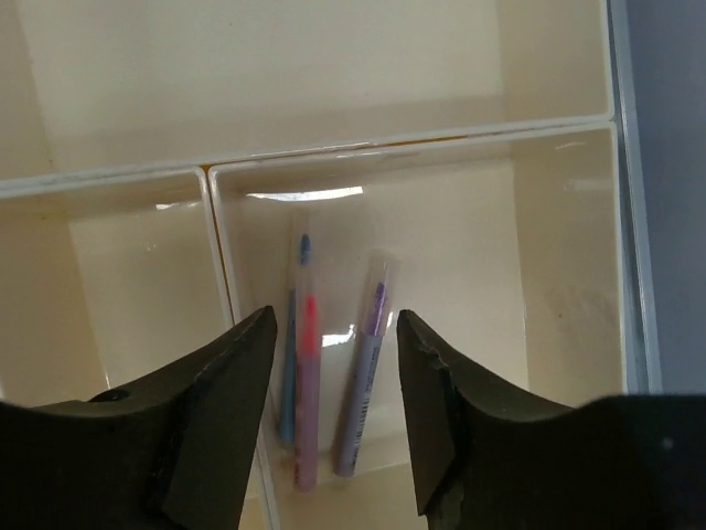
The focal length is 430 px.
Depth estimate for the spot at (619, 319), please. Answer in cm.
17.9 centimeters
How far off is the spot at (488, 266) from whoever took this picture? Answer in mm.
232 millimeters
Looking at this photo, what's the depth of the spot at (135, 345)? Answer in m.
0.204 meters
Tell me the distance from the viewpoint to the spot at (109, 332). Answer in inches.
7.9 inches
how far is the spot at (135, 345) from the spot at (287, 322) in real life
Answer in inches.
2.8 inches
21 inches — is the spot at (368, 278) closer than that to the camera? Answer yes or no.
yes
